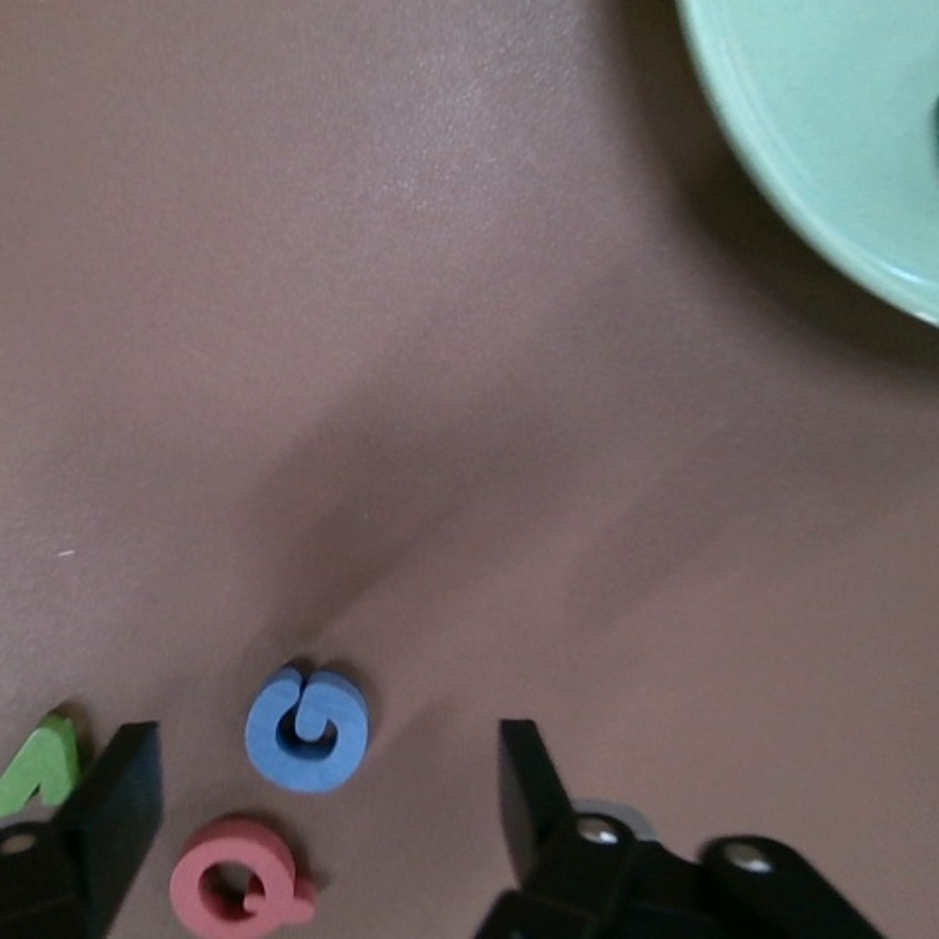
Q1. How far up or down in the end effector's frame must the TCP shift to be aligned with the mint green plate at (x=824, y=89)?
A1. Up: 14.5 centimetres

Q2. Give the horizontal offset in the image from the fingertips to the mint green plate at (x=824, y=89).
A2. Right: 11.2 centimetres

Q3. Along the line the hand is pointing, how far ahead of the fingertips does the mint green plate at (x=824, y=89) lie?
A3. Approx. 2.2 centimetres

